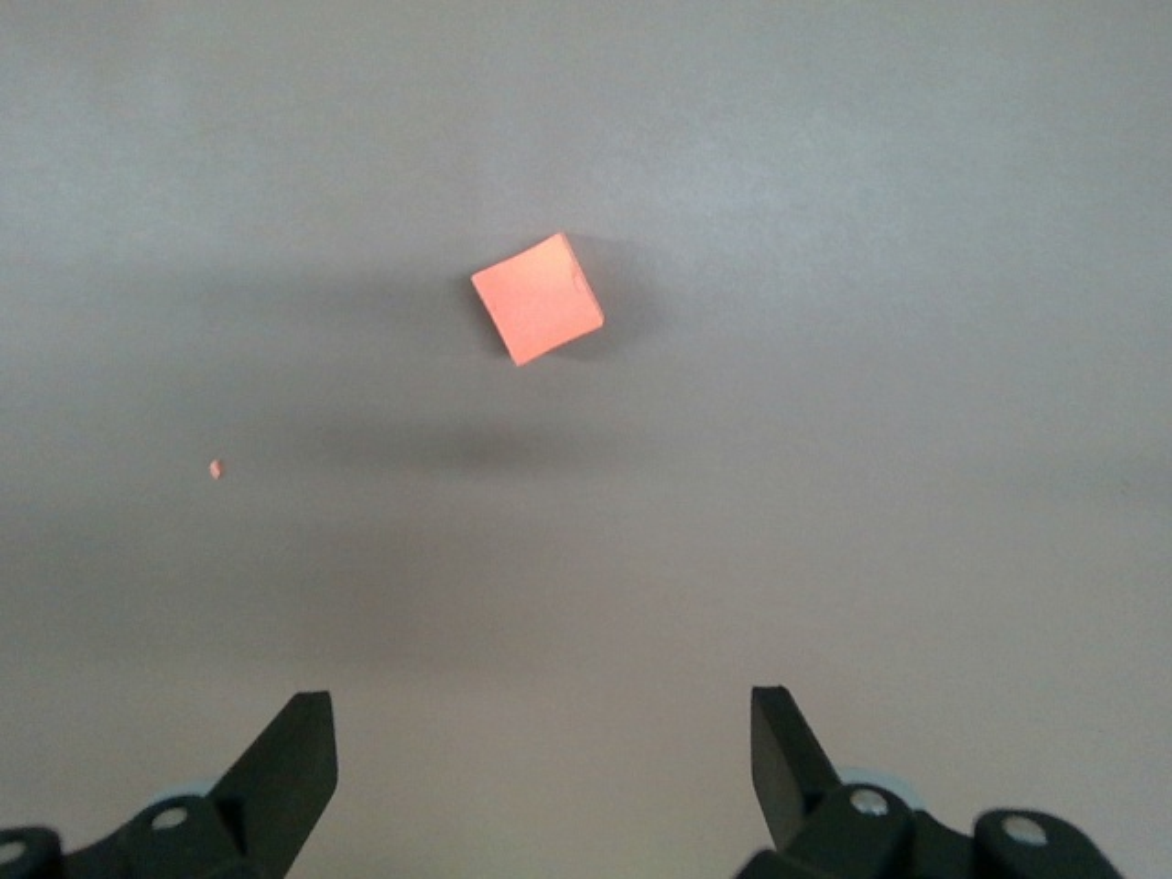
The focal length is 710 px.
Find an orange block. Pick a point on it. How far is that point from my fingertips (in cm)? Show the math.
Where the fingertips would meet: pixel (544, 700), depth ~ 16.4 cm
Orange block: pixel (537, 297), depth ~ 43.8 cm
Ahead = object depth - fingertip depth = 43.8 - 16.4 = 27.4 cm
Right of the fingertips ~ -2.2 cm
Down from the fingertips ~ -14.9 cm
Straight-line distance = sqrt(ahead**2 + right**2 + down**2) = sqrt(27.4**2 + (-2.2)**2 + (-14.9)**2) = 31.3 cm
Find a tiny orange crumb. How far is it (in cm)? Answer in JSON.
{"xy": [218, 469], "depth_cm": 54.1}
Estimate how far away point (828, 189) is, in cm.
46.3
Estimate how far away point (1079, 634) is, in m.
0.537
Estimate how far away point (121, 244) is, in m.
0.499
